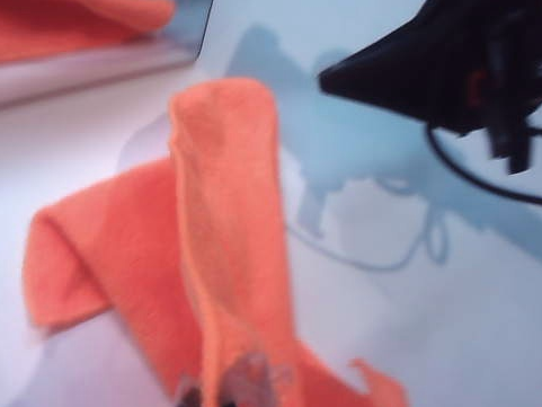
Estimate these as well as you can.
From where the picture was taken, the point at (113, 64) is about 306 mm away.
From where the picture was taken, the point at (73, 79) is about 292 mm away.
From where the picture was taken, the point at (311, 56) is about 428 mm away.
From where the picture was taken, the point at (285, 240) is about 306 mm away.
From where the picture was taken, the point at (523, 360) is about 400 mm away.
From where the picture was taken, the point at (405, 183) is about 420 mm away.
